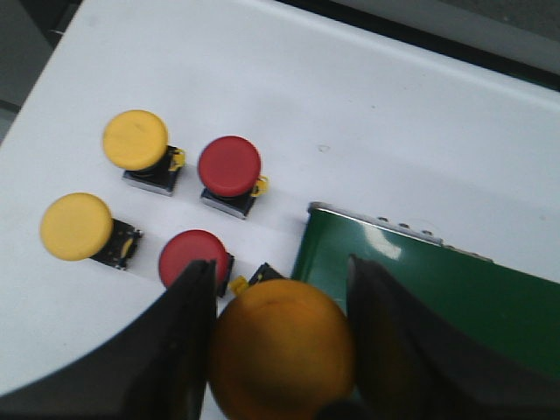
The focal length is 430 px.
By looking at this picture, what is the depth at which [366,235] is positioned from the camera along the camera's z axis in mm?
255

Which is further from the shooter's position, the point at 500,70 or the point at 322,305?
the point at 500,70

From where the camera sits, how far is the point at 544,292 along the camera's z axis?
25.4 centimetres

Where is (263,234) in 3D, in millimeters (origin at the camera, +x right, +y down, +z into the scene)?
(-13, 32, 320)

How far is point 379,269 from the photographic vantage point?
0.376 ft

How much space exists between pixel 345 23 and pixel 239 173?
0.200 metres

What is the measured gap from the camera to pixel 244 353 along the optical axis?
10.4 cm

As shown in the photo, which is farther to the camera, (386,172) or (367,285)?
(386,172)

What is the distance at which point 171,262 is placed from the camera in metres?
0.236

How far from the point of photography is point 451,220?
33.3 centimetres

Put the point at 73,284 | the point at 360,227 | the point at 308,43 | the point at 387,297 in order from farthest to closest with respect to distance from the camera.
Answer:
the point at 308,43, the point at 73,284, the point at 360,227, the point at 387,297

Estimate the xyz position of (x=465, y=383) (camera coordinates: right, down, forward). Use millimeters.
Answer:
(27, 29, 64)

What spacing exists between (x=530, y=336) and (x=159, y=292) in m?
0.235

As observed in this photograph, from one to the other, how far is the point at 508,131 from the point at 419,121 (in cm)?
7.5

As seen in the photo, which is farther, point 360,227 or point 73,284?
point 73,284

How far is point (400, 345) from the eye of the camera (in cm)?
8.4

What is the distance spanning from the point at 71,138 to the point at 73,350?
153mm

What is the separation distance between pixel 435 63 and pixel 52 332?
0.360m

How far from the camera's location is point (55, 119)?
0.331 m

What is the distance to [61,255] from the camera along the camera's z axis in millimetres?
234

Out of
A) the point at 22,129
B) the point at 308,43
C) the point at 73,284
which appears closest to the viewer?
the point at 73,284

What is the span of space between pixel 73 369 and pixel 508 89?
0.393m

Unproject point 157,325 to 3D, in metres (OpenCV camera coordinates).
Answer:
(-0.024, 0.026, 0.083)
